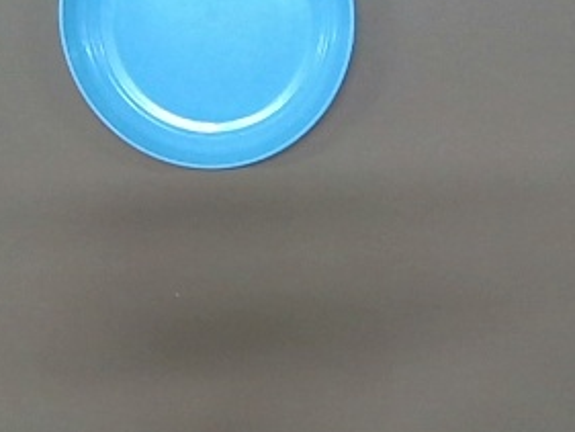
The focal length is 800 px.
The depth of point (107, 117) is 21.9 inches.
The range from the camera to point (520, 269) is 24.0 inches.
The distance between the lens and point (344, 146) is 22.9 inches.
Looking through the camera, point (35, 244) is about 23.5 inches away.
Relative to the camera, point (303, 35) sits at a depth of 21.8 inches.
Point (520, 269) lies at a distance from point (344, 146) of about 6.6 inches.
